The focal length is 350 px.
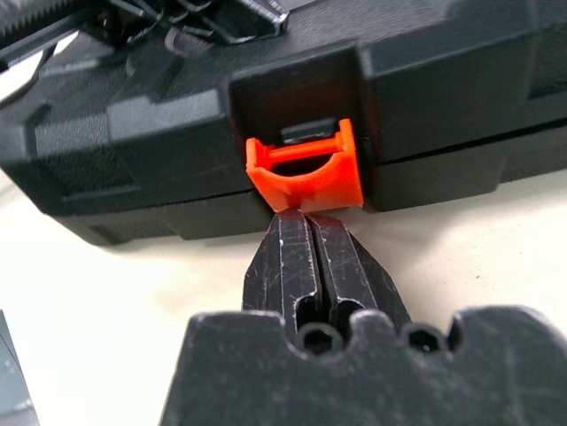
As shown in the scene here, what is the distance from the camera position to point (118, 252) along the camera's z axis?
16.1cm

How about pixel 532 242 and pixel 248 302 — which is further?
pixel 532 242

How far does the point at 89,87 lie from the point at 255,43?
65mm

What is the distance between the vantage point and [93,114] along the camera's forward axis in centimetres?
10.5

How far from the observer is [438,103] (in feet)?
0.266

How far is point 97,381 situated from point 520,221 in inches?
5.97

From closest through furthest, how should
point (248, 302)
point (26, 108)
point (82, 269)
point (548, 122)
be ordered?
point (248, 302) < point (548, 122) < point (26, 108) < point (82, 269)

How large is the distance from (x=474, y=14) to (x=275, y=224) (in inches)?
2.49

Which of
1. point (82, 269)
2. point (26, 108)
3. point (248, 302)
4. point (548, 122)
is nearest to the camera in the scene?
point (248, 302)

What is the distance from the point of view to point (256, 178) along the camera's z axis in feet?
0.306

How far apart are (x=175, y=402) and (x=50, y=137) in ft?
0.325

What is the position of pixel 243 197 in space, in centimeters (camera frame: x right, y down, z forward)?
(-1.1, -0.4, 10.8)

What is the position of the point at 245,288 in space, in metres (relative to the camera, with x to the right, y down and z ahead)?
(-0.006, 0.015, 0.068)

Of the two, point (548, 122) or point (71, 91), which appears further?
point (71, 91)

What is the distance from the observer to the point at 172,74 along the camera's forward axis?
10.4cm

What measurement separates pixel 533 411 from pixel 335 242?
0.045m

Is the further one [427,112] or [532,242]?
[532,242]

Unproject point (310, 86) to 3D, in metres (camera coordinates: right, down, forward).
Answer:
(0.008, -0.031, 0.087)

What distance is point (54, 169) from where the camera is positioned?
4.35 inches

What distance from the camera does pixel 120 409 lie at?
0.370 feet

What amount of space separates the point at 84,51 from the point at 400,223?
0.483 feet

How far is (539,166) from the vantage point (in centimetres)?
10.7

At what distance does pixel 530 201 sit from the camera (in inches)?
4.38
